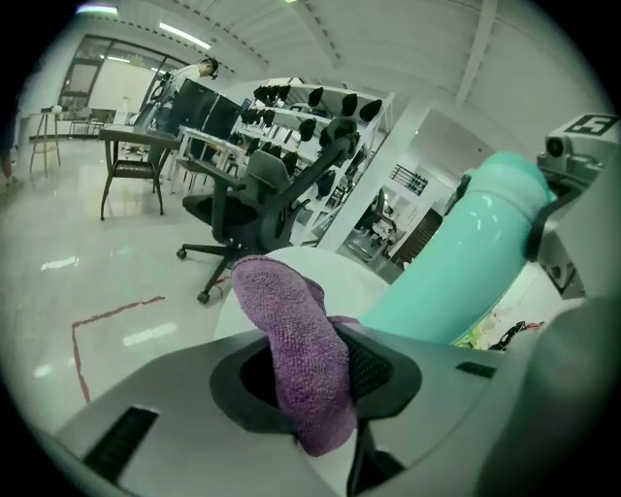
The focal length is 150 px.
Depth reading at point column 370, row 127? A rough figure will do. Spell it out. -> One thousand thirty-seven millimetres
Which is farther out, point column 289, row 187 or point column 319, row 123? -> Point column 319, row 123
whether point column 202, row 295 is farther from the viewer than point column 250, row 178 -> No
Point column 286, row 197 is how far from the camera? A rough figure will do. Spell it out. -> Six hundred thirteen millimetres
what is distance of point column 386, row 190 to the camera
A rough figure will do. Spell it out. -> Six thousand four hundred thirty-two millimetres
Distance from point column 289, row 187 to point column 250, row 178? A rough figure will do. Spell it out. -> Six hundred thirty-three millimetres
